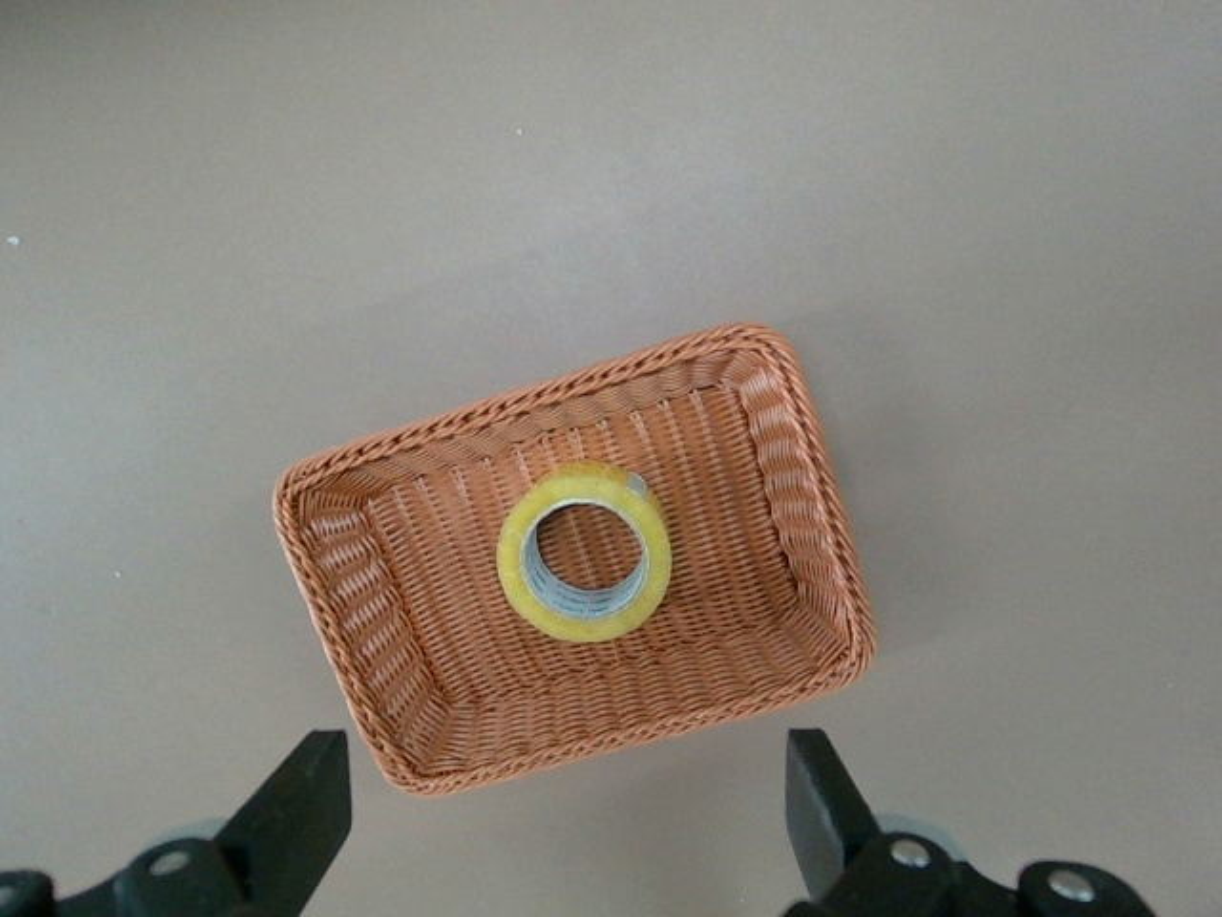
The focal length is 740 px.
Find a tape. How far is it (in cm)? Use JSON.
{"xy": [569, 612], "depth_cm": 48.2}
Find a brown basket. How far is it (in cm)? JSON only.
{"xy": [464, 698], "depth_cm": 54.6}
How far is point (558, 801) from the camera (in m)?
0.559
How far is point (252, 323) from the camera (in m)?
0.508
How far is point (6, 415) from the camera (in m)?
0.528
